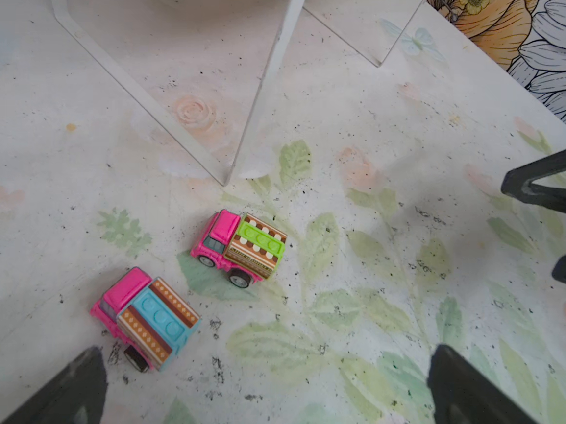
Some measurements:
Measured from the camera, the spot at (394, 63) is 43.3 centimetres away.
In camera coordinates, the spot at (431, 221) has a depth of 30.3 centimetres.
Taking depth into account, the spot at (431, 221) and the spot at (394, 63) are 23.4 centimetres apart.
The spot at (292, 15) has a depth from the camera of 13.9 centimetres.
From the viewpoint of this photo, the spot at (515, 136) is 44.9 centimetres away.
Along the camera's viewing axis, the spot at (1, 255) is 16.7 centimetres out.
